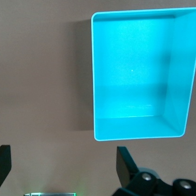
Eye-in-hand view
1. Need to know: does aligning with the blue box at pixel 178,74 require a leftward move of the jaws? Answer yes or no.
No.
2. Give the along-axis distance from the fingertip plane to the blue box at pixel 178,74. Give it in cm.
30.5 cm forward.
